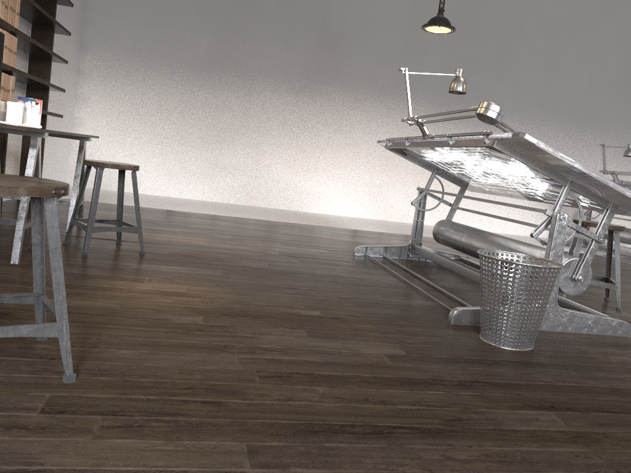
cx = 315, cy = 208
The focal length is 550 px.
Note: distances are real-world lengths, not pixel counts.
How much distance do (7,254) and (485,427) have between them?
2.46 meters

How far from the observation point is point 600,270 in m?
5.22

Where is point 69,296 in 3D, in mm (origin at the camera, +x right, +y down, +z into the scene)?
(-998, 360, 2218)

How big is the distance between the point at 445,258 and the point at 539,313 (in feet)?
4.79

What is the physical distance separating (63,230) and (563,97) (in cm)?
718

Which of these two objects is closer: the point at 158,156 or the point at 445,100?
the point at 158,156

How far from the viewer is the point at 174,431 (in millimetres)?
1278

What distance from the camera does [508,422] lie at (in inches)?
61.6

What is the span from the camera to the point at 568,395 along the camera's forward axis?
6.01ft

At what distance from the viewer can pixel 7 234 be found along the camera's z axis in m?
3.32

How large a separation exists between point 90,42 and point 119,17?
0.47 metres

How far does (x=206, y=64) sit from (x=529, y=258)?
5277 mm

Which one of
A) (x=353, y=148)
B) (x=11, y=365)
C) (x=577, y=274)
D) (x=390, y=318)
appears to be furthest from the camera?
(x=353, y=148)

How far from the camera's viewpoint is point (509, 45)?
7847mm

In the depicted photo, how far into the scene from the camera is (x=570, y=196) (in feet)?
9.95

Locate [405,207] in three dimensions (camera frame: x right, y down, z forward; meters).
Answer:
(1.28, -0.01, 7.79)

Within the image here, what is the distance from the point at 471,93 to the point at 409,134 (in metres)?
1.10

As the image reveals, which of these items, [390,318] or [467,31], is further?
[467,31]

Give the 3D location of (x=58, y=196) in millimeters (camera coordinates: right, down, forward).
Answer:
(-677, -30, 1440)

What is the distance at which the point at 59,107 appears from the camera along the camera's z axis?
6.14 meters

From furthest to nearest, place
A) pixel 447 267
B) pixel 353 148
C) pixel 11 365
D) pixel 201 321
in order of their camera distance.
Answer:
1. pixel 353 148
2. pixel 447 267
3. pixel 201 321
4. pixel 11 365

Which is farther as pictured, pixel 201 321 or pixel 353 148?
pixel 353 148

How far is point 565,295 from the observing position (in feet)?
11.4
